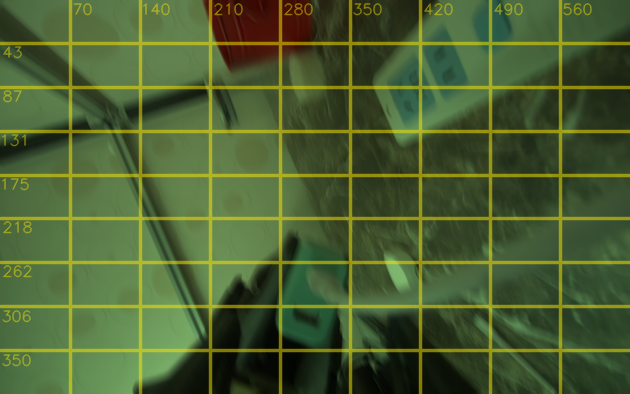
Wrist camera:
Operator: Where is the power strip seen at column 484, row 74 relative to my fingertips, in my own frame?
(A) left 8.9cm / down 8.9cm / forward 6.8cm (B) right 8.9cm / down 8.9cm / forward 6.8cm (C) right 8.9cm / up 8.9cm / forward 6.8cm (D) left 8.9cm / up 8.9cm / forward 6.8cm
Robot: (C)
